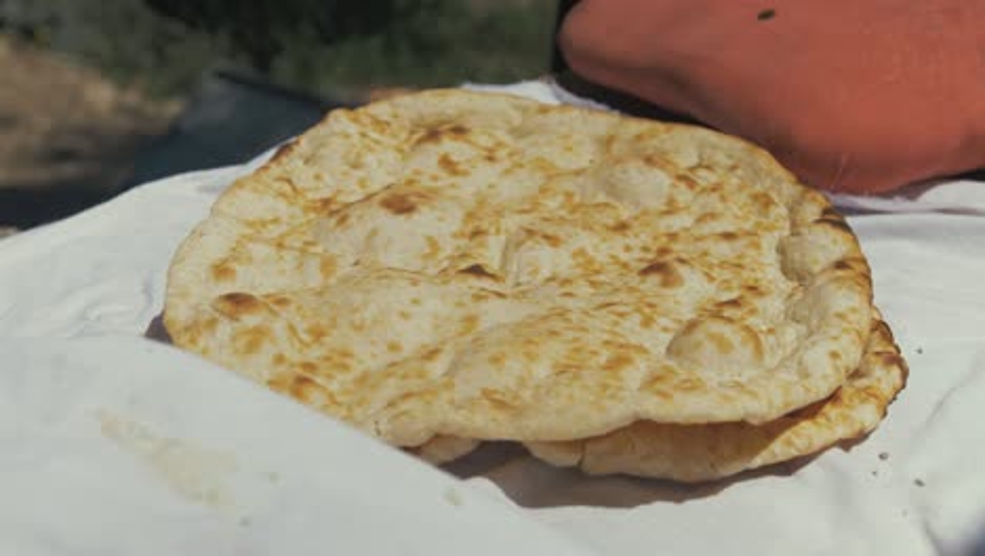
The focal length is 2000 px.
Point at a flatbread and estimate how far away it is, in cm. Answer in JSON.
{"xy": [525, 274], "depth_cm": 88.0}
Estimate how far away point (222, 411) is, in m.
0.726
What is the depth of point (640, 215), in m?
0.935
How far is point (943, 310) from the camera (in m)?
0.918
